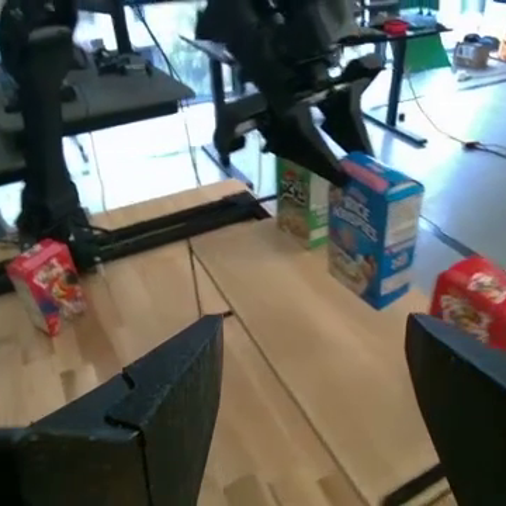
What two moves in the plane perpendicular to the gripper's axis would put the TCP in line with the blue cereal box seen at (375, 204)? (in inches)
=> 2.6 inches right; 1.4 inches down
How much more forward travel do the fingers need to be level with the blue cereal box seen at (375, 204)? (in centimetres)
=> 25.9 centimetres
